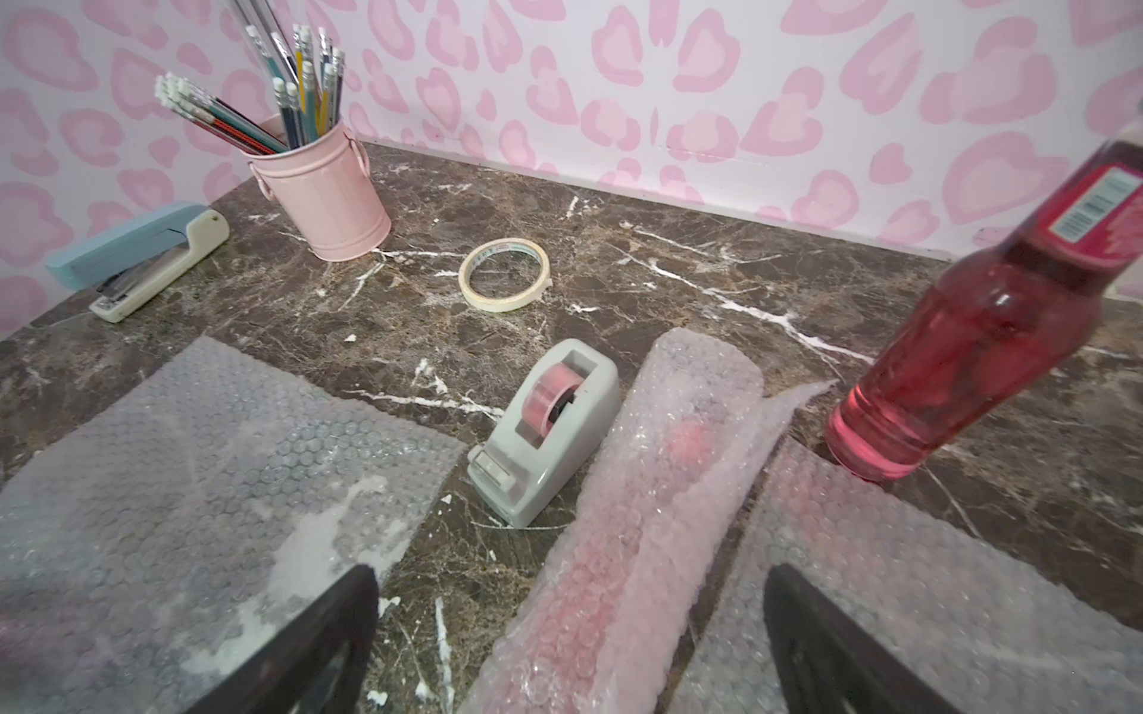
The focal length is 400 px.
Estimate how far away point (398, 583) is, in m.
0.253
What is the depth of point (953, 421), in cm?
20.2
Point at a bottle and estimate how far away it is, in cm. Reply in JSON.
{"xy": [1009, 310], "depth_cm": 15.9}
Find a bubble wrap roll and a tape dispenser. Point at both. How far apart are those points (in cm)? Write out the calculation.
Bubble wrap roll: at (585, 648), depth ≈ 17.1 cm
Tape dispenser: at (561, 412), depth ≈ 26.2 cm
Offset across the image ≈ 8.3 cm
Depth offset = 26.2 - 17.1 = 9.1 cm
Straight-line distance = √(offset across the image² + depth offset²) = √(8.3² + 9.1²) = 12.3 cm
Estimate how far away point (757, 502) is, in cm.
25.3
